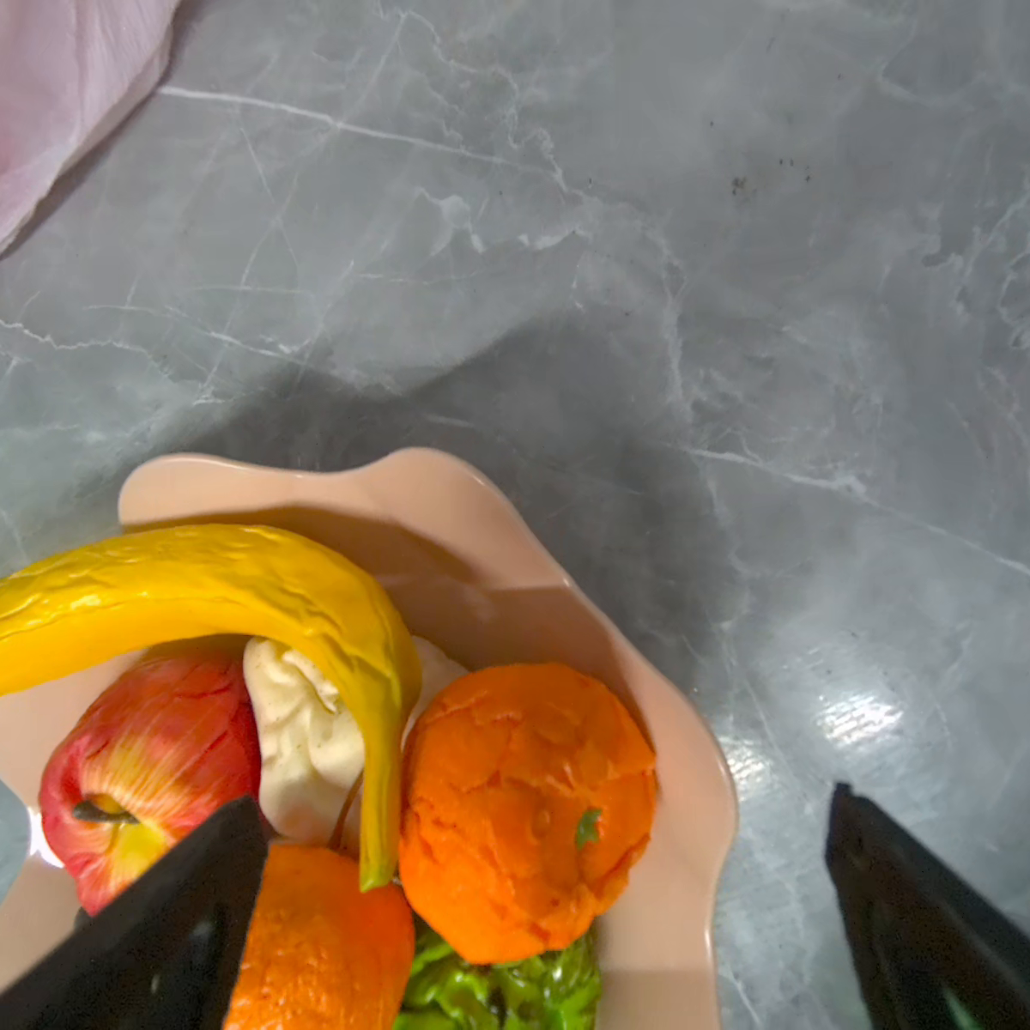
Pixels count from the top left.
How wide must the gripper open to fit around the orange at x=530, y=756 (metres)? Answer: About 0.062 m.
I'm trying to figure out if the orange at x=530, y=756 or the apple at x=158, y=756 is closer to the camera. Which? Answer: The orange.
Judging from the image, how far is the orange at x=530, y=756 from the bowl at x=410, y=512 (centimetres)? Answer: About 7.7 cm.
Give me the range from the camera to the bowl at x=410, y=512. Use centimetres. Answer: About 17.5 cm.
